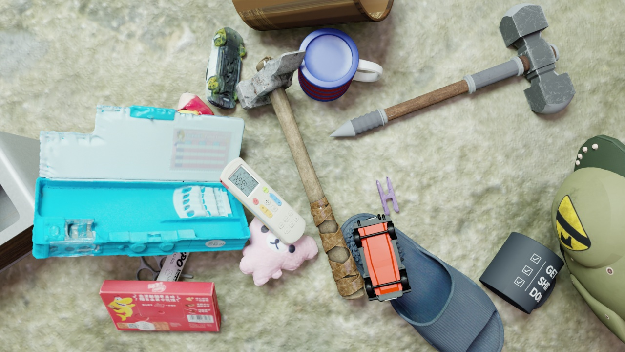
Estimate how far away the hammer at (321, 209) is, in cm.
55.9
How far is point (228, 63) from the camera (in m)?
0.58
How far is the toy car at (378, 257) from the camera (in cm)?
53.6
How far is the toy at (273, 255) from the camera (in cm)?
57.5
